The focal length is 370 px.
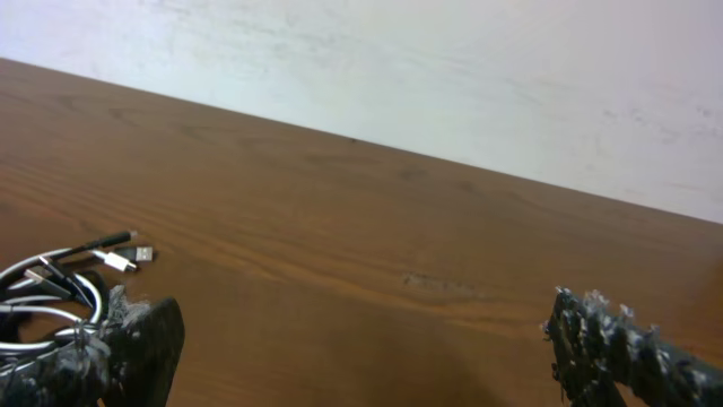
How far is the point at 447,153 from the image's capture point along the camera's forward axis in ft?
1.968

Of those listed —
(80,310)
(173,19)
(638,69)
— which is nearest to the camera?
(80,310)

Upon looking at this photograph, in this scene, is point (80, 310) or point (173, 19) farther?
point (173, 19)

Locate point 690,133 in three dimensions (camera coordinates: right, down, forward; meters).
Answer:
(0.489, -0.100, 0.534)

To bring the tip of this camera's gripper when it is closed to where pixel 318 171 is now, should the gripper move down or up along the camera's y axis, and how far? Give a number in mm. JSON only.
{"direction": "up", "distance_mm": 76}

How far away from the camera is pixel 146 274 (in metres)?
0.303

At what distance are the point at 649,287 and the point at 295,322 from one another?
395 millimetres

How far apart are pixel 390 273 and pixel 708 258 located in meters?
0.457

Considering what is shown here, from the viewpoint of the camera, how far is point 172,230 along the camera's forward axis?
13.90 inches

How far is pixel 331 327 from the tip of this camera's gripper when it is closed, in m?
0.208

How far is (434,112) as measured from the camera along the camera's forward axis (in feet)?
1.867

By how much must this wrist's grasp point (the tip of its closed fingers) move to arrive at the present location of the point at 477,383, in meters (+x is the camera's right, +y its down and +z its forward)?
(0.089, 0.101, 0.177)

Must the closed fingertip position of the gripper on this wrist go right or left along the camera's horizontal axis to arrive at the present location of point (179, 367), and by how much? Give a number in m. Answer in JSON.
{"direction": "left", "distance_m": 0.119}

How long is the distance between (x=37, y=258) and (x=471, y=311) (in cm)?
34.9

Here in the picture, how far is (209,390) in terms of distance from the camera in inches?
9.22

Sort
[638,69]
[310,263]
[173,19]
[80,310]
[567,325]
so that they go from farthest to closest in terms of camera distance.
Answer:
1. [173,19]
2. [638,69]
3. [310,263]
4. [80,310]
5. [567,325]

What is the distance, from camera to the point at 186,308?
0.283 metres

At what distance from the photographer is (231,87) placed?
0.593m

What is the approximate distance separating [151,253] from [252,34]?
1.223 ft

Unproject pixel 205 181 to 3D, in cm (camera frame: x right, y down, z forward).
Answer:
(-18.1, -2.4, 43.1)

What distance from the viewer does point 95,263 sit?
0.302m

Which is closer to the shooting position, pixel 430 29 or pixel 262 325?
pixel 262 325

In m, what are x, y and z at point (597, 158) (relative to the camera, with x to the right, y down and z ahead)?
(0.376, -0.068, 0.572)

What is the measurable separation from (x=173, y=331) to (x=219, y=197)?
0.346 m

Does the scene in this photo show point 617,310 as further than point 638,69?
No

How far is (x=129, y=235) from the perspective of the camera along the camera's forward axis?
0.308 meters

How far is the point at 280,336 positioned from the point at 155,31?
534mm
